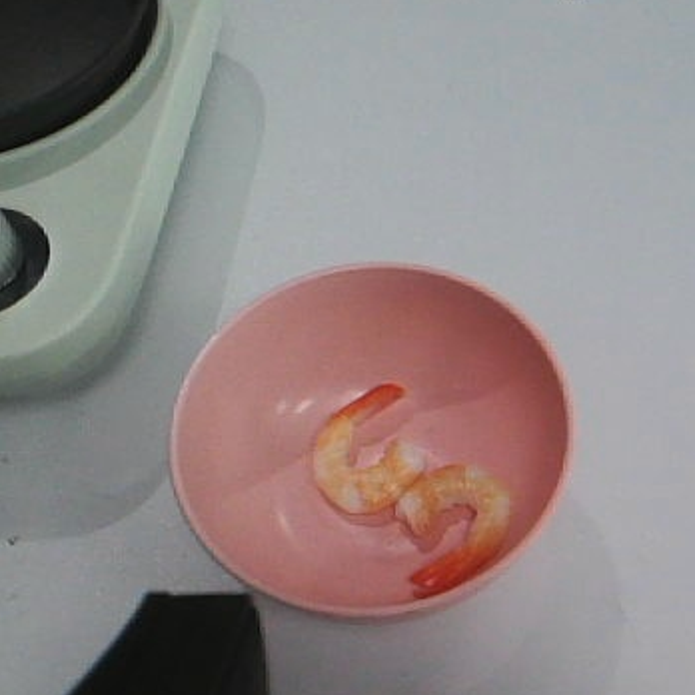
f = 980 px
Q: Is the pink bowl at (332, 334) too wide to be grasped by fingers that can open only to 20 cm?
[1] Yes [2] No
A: [2] No
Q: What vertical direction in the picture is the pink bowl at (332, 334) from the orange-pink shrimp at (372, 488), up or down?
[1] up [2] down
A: [1] up
